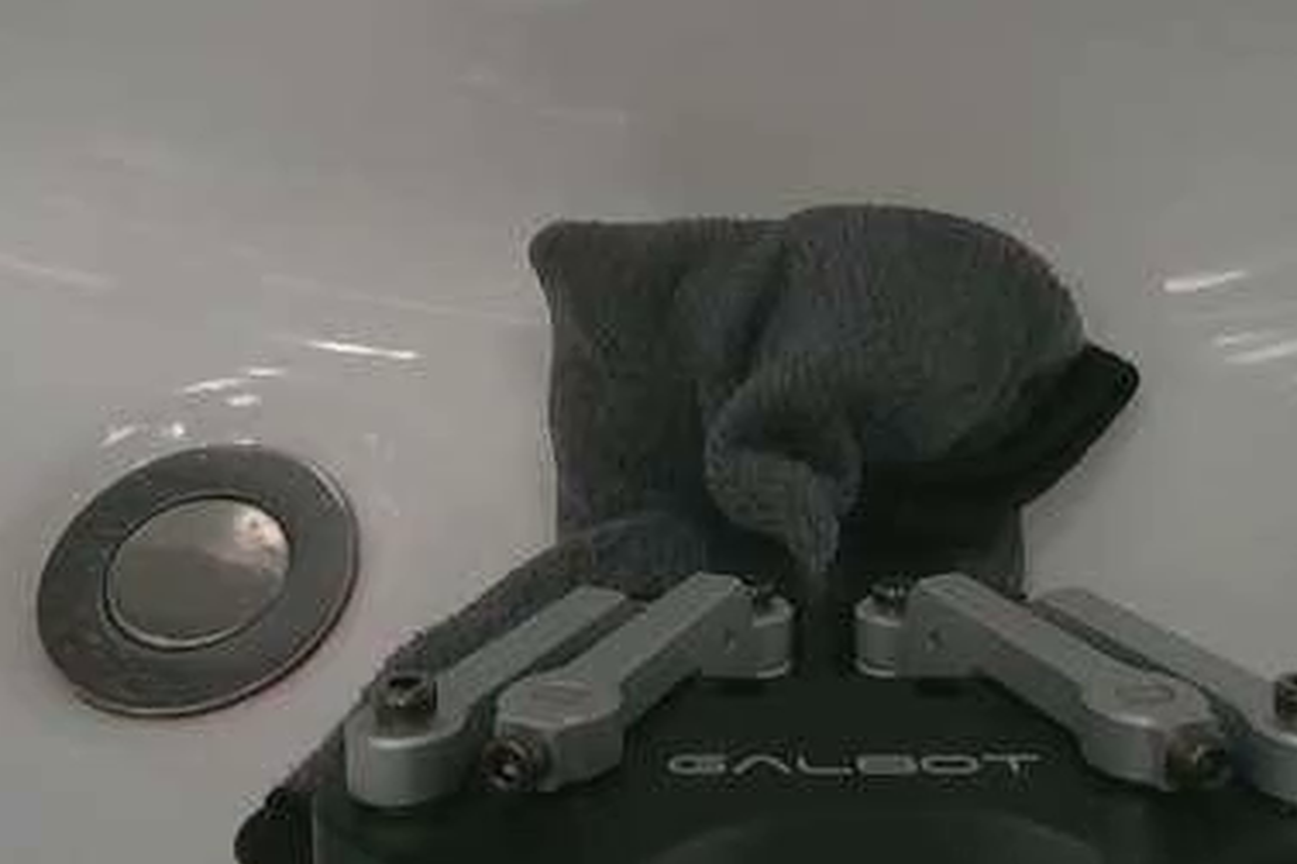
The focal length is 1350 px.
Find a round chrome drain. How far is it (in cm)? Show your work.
Pixel: (201, 576)
Endpoints: (49, 654), (344, 506)
Apparent size = √((344 - 49)² + (654 - 506)²) = 330 px
Actual size ≈ 5.8 cm
Depth = focal length × actual size / apparent size = 1350 × 5.8 / 330 = 23.7 cm
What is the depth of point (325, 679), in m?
0.24
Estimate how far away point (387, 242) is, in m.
0.28
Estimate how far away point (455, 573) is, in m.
0.25
